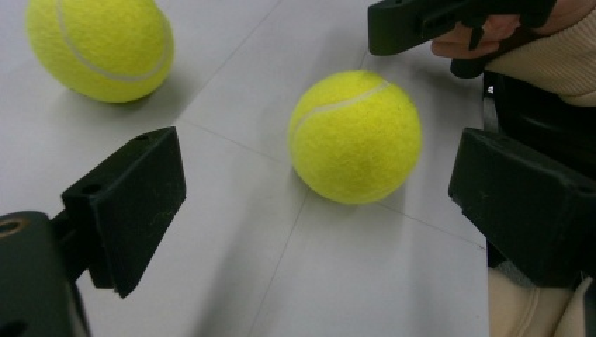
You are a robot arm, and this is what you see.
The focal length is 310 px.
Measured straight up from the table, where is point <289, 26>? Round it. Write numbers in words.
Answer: zero inches
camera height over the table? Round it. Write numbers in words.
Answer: six inches
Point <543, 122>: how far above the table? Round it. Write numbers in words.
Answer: one inch
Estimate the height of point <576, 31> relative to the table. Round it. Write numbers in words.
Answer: three inches
